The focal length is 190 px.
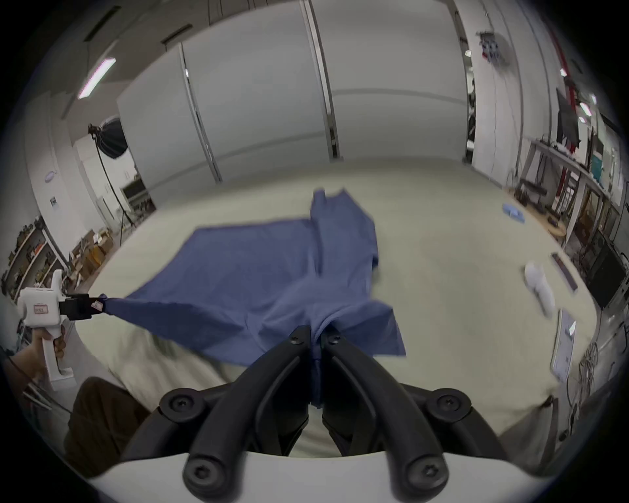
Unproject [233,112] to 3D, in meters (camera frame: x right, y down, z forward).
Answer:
(-0.609, -1.050, 1.063)

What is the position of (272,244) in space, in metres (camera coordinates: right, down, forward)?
(-0.103, -0.019, 0.447)

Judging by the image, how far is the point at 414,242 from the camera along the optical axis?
377mm

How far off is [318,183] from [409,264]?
1.611ft

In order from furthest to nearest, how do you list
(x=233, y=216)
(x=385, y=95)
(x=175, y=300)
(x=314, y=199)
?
(x=385, y=95) > (x=233, y=216) > (x=314, y=199) > (x=175, y=300)

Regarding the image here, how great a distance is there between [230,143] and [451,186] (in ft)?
4.916

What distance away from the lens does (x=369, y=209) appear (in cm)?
49.8

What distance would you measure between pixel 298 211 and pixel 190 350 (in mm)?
456

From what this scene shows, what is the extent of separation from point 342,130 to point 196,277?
4.306 ft

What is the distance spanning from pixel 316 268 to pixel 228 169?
1.457 metres

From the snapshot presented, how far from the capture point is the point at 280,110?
1.081 metres

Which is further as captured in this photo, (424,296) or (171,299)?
(171,299)

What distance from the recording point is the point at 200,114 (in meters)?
1.030

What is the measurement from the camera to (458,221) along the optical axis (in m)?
0.406

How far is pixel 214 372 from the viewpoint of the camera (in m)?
0.233

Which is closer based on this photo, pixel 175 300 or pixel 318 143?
pixel 175 300

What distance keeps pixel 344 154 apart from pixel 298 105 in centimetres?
50.7

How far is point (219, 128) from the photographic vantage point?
1137 millimetres

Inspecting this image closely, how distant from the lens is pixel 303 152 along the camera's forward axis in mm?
1304

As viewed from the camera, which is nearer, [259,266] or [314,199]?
[259,266]

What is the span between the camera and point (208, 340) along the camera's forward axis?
26.6 centimetres

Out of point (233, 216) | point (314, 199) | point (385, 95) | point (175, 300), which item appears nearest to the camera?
point (175, 300)

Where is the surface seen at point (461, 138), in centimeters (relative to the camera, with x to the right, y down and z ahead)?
(127.0, -98.2, 107.9)
